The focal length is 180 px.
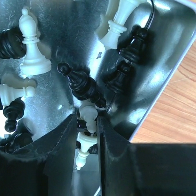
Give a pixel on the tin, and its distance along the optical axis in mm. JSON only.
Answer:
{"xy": [189, 24], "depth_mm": 88}

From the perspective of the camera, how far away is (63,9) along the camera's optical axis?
0.357 feet

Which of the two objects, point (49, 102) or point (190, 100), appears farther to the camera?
point (190, 100)

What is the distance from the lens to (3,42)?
3.87 inches

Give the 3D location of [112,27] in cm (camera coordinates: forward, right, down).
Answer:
(10.9, 0.9, -4.4)

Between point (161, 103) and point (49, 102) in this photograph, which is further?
point (161, 103)

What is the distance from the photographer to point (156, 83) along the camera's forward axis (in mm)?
107

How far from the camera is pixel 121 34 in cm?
12.5

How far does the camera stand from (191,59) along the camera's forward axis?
15.9 cm

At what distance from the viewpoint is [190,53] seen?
0.15 m

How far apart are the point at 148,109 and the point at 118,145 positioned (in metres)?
0.04

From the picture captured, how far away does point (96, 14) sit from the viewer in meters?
0.12

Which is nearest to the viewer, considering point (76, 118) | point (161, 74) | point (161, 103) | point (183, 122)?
point (161, 74)

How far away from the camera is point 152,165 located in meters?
0.03

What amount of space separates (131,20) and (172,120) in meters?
0.13

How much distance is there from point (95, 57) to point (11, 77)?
0.208ft

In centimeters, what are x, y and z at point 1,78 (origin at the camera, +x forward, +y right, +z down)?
(12.3, -6.9, -1.4)

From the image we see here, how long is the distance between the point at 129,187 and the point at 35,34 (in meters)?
0.10
